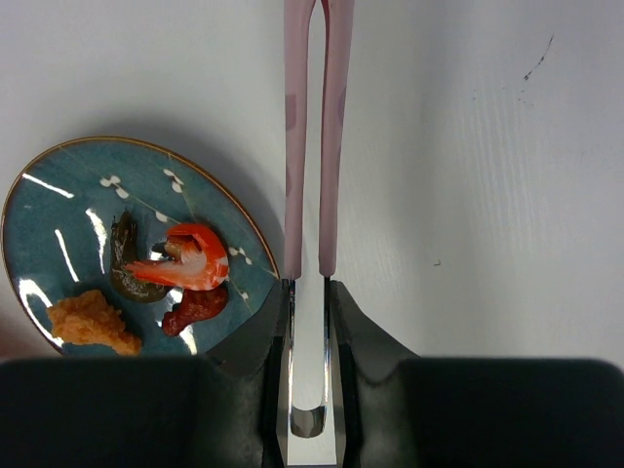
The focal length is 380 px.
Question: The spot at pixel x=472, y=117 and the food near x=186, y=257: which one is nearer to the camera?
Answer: The spot at pixel x=472, y=117.

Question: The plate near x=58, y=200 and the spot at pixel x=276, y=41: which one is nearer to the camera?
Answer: The spot at pixel x=276, y=41.

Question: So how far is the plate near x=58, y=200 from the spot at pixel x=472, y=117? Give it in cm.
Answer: 28.0 cm.

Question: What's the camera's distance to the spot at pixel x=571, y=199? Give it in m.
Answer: 0.227 m.

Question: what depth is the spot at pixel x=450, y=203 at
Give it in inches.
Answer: 9.4 in.

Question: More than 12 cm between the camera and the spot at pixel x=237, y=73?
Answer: Yes.

